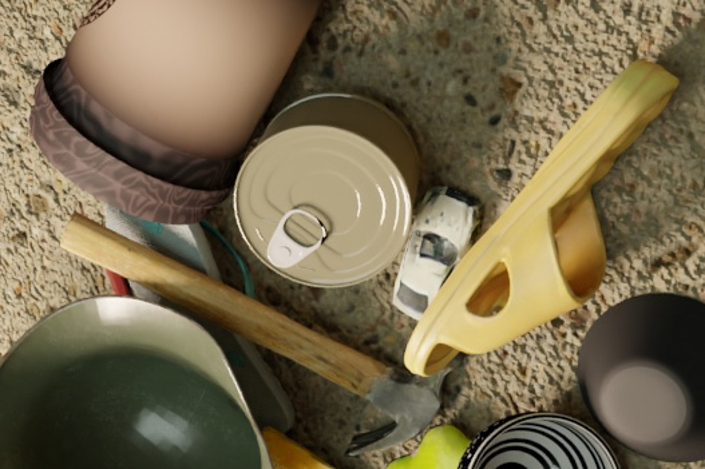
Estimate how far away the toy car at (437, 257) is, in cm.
91.1
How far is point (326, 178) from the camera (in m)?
0.861
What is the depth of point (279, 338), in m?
0.964
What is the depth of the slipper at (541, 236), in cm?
82.1
